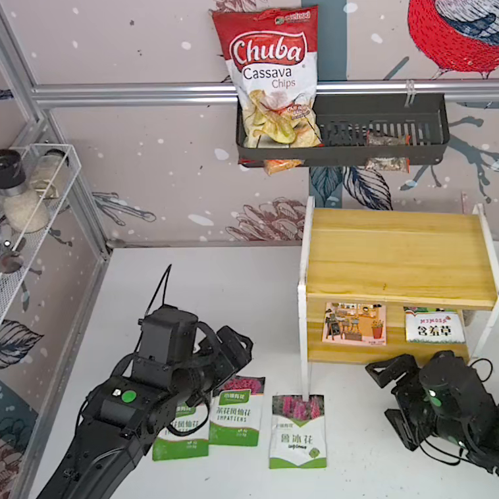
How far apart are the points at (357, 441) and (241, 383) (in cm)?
25.7
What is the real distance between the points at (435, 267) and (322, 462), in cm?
41.0
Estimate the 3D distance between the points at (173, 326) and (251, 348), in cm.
21.2
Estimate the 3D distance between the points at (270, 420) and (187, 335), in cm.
39.8
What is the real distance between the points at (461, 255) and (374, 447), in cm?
39.6
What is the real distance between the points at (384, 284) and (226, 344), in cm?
25.0
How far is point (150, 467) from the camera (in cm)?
88.6
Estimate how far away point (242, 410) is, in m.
0.94
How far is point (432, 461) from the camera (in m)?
0.67
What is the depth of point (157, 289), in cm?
59.2
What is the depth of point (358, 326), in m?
0.87
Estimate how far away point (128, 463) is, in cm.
50.0
